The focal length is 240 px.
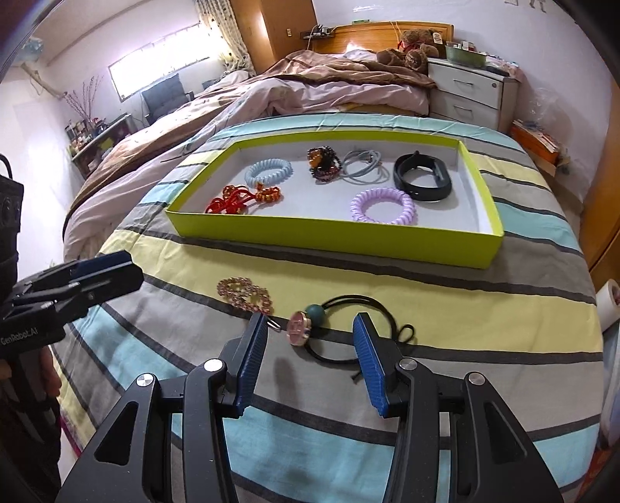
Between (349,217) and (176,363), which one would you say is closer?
(176,363)

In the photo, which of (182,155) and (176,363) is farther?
(182,155)

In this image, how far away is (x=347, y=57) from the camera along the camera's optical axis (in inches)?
50.05

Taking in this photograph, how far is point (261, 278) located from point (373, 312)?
0.083 metres

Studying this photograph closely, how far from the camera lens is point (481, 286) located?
0.130m

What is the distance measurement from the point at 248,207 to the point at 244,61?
9.290ft

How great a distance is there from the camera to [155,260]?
207 millimetres

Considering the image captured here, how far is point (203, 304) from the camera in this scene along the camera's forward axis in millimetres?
165

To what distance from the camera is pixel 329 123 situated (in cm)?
33.9

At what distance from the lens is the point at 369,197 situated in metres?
0.192

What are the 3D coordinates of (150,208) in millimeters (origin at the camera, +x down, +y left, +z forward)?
(-71, 217, 272)

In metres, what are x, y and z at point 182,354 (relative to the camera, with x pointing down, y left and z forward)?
(0.066, 0.087, 0.141)

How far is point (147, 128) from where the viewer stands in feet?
4.437

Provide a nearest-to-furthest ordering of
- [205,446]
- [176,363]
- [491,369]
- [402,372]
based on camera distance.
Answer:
[205,446]
[402,372]
[491,369]
[176,363]

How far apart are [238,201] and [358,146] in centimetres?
14.4

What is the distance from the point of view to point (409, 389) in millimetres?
66

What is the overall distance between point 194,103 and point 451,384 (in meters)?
2.017

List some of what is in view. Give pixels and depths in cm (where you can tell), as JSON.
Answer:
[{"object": "black hair tie", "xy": [360, 309]}, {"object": "pink sparkly clip", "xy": [244, 294], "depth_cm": 16.1}, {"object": "beaded bracelet", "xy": [323, 162]}, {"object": "tray", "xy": [337, 235], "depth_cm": 15.5}, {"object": "purple coil", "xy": [383, 205], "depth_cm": 19.0}, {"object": "black band", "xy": [422, 176]}]
